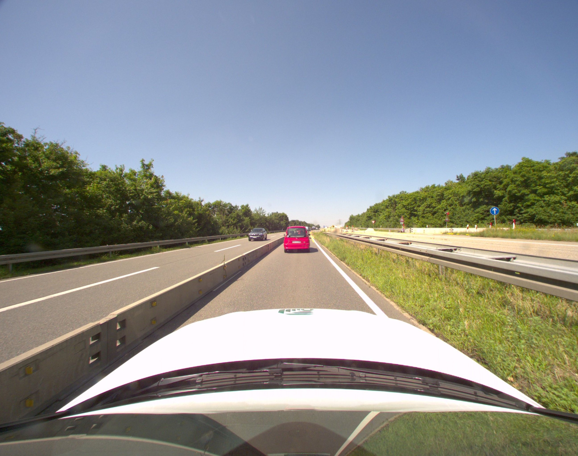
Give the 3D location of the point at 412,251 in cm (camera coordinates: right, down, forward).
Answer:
(305, 61, 551)

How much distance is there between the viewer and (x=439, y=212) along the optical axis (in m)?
39.7

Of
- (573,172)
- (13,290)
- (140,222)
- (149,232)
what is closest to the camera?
(13,290)

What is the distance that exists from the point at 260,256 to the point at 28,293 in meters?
7.99

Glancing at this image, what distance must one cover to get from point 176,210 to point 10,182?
15609 mm

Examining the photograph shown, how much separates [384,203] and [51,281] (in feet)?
273

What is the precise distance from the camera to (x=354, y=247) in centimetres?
1155

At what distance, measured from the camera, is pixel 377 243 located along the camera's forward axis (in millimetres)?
8092

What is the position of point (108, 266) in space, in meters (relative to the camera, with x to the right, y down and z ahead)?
(-8.17, 1.72, 9.56)

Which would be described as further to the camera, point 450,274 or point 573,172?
point 573,172

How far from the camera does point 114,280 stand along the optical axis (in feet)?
21.6

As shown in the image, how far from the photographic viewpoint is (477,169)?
111 feet

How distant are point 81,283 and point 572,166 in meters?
43.5

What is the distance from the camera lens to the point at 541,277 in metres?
2.56

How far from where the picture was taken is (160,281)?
21.3 feet

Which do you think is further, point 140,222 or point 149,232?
point 149,232

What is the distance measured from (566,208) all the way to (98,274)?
42200 millimetres

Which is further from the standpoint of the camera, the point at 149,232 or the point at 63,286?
the point at 149,232

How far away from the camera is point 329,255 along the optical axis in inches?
466

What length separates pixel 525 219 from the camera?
28899 mm

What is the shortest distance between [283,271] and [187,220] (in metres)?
20.4

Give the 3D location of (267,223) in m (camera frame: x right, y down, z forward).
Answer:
(-8.75, -1.11, 74.17)

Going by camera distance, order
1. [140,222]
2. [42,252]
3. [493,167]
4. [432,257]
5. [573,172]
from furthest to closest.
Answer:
[493,167]
[573,172]
[140,222]
[42,252]
[432,257]
